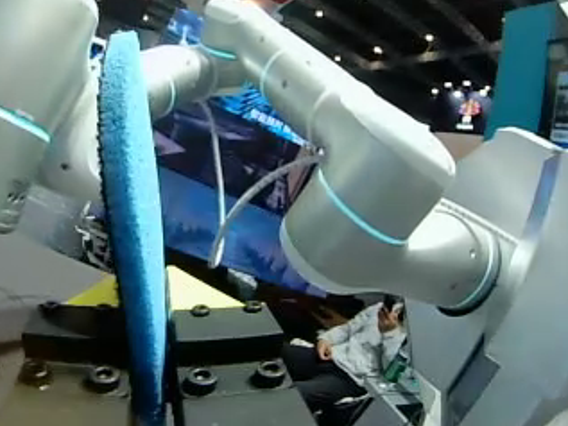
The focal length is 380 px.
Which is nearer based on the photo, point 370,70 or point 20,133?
point 20,133

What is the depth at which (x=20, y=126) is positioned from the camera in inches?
7.13

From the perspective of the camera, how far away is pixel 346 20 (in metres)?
6.631

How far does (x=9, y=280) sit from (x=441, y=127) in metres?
7.844

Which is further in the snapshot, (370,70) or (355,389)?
(370,70)

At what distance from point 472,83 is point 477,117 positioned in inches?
29.82

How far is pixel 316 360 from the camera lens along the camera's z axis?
1793 millimetres

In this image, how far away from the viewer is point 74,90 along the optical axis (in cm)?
21.9

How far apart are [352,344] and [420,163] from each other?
1701mm

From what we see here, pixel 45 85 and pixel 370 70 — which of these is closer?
pixel 45 85

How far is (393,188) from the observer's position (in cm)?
33.4

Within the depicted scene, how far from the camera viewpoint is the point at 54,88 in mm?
196

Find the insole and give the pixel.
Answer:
[137,296]

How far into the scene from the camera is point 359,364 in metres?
1.737

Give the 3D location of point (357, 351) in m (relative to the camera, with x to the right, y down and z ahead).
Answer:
(0.400, 0.695, 1.800)

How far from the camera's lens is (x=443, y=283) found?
0.413m

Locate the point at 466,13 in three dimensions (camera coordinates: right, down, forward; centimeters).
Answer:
(318.2, -284.7, 500.8)

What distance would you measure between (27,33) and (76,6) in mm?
41
